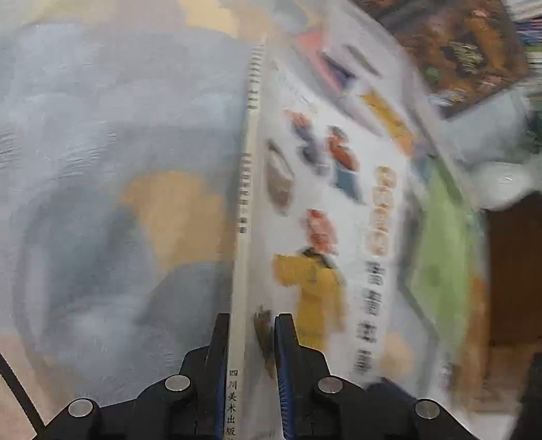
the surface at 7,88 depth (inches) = 3.6
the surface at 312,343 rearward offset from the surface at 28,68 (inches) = 2.6
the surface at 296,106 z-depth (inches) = 7.9
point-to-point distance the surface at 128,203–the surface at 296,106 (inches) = 5.1
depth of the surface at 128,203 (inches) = 4.8
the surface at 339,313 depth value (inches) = 7.3
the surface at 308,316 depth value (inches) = 6.5
